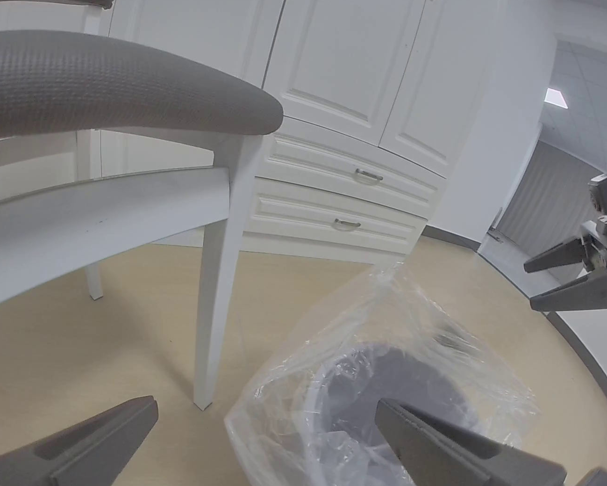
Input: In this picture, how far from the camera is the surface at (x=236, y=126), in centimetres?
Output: ~12 centimetres
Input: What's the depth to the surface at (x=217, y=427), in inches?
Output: ~12 inches
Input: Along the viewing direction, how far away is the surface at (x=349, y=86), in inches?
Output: ~26 inches
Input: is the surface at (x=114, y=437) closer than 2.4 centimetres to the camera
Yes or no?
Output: no
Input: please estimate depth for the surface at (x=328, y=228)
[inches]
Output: ~34 inches
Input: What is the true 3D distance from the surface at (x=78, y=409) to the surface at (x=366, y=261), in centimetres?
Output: ~104 centimetres
